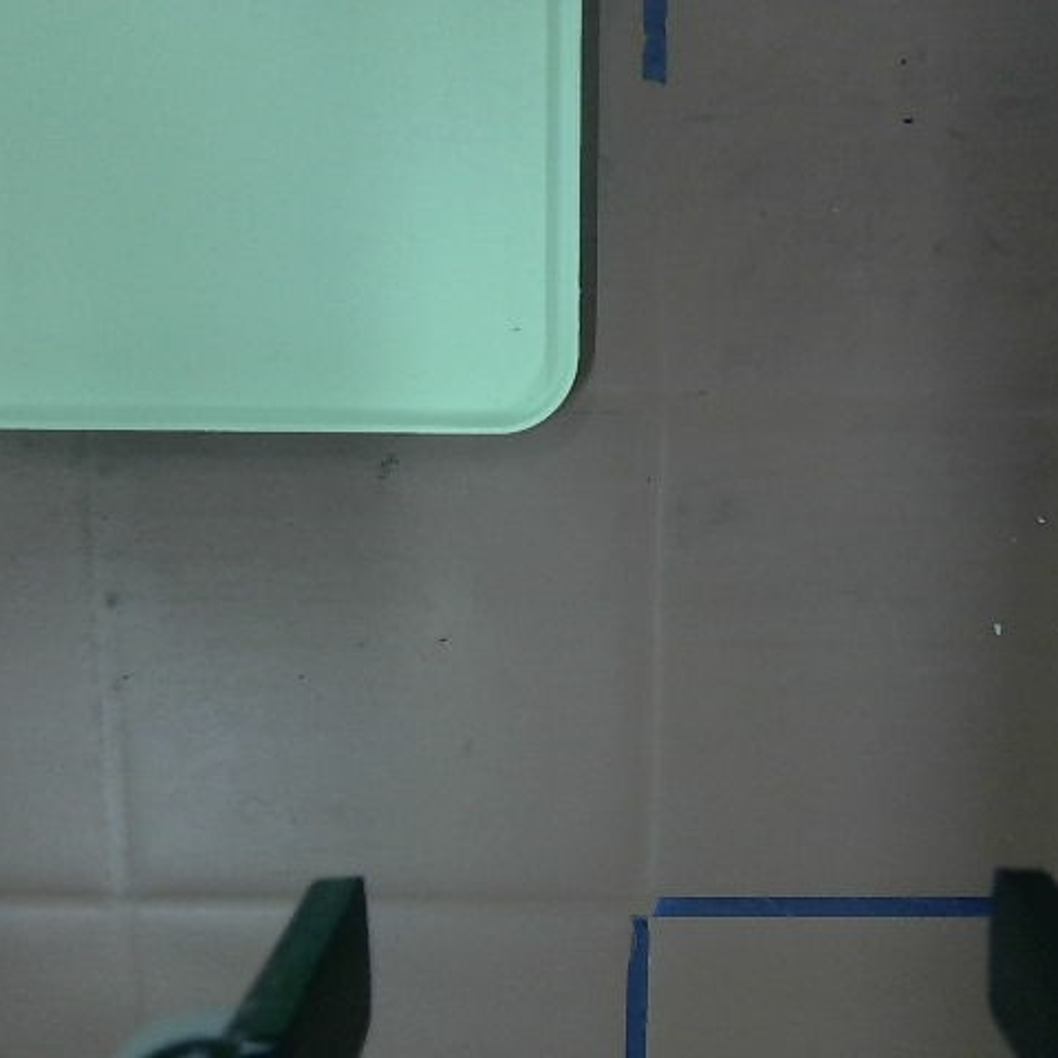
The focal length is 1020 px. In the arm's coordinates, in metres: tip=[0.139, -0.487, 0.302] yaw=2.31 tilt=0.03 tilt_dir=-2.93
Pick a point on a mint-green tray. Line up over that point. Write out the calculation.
Mint-green tray: pixel (179, 214)
Spot straight below the gripper: (619, 611)
Offset right in the image ≈ -0.183 m
Offset up in the image ≈ 0.175 m
Image right, in the arm's axes = (cos(yaw), sin(yaw)) = (cos(2.31), sin(2.31)) = (-0.674, 0.739)
Image up, in the arm's axes = (-sin(yaw), cos(yaw)) = (-0.739, -0.674)
Move = offset right × image right + offset up × image up = -0.183 × (-0.674, 0.739) + 0.175 × (-0.739, -0.674) = (-0.006, -0.253) m
Target = tip + move = (0.139, -0.487) + (-0.006, -0.253) = (0.133, -0.740) m
Length of the move = √((-0.006)² + (-0.253)²) = 0.253 m
Lined up before the move (within 0.02 m)? 0.253 ≥ 0.02, so no
